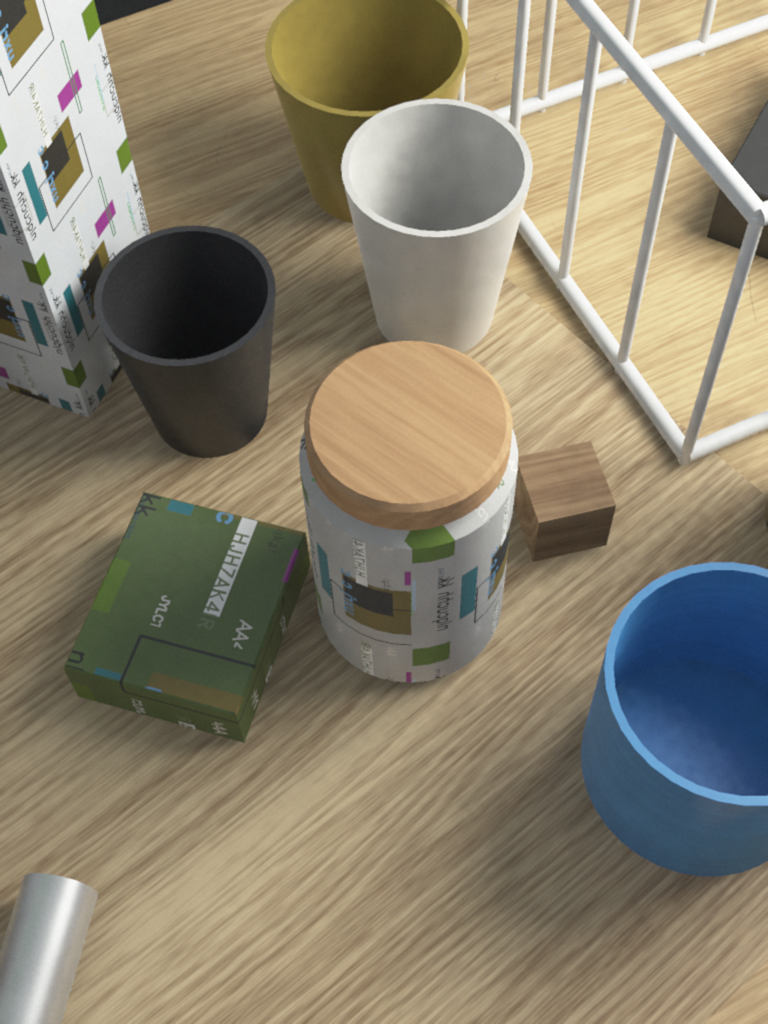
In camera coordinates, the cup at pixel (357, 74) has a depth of sixty-six centimetres.
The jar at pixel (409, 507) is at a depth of forty-three centimetres.
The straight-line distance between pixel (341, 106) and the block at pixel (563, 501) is twenty-five centimetres.
